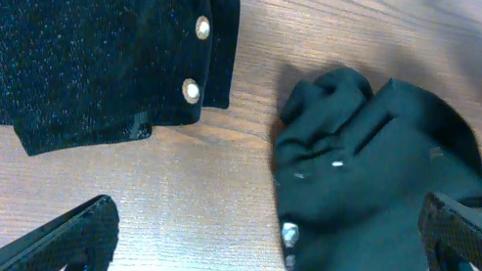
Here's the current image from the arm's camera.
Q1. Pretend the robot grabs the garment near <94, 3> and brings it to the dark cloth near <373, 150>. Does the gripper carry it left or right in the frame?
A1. Right.

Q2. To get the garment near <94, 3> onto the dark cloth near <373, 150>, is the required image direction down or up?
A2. Down.

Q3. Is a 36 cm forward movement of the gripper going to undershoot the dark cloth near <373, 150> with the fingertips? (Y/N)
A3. N.

